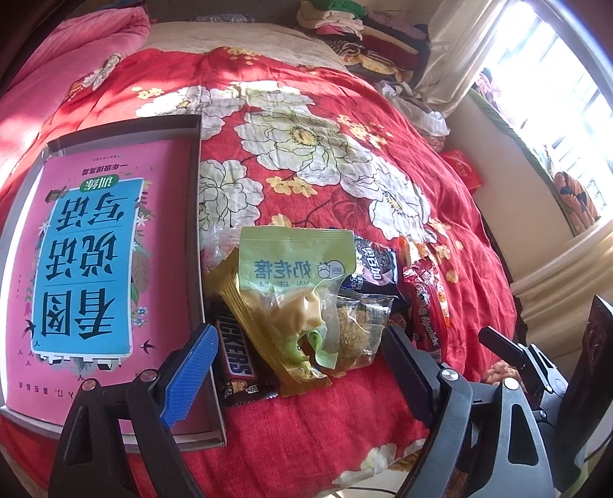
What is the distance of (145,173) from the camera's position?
7.42 inches

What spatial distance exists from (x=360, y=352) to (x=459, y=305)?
15.8 centimetres

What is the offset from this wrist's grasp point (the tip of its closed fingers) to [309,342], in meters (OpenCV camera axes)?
(0.005, 0.013, 0.007)

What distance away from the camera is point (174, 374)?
0.069 meters

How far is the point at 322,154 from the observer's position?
0.896 feet

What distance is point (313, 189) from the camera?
235 millimetres

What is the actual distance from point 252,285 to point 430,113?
4.684 ft

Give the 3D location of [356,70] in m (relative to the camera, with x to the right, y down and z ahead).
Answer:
(0.354, -1.238, 1.118)

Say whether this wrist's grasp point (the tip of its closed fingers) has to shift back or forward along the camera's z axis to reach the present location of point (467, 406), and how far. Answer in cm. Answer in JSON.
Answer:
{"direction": "back", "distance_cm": 8.0}

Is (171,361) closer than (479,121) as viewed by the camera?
Yes

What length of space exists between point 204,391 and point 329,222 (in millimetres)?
177

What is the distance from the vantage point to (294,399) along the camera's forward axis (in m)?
0.153

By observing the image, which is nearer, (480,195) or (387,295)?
(387,295)

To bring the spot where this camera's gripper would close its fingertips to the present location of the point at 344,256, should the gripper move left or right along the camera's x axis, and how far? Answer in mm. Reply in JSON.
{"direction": "right", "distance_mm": 30}

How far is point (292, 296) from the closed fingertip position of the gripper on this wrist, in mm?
17

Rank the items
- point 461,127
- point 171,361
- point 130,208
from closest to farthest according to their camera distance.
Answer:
1. point 171,361
2. point 130,208
3. point 461,127

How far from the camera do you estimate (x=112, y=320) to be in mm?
129

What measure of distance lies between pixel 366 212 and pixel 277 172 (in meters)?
0.103

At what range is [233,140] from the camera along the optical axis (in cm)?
24.7

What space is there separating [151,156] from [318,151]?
0.657 feet

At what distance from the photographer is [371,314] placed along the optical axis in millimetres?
157

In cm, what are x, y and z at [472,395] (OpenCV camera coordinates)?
(5.8, 4.5, 5.5)

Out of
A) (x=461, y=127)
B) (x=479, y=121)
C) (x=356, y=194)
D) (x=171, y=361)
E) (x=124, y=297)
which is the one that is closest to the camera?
(x=171, y=361)

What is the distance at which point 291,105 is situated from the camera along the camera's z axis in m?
0.318

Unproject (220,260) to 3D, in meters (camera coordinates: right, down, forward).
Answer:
(-0.060, -0.002, 0.168)

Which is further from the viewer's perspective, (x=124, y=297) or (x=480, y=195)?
(x=480, y=195)

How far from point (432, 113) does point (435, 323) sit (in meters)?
1.371
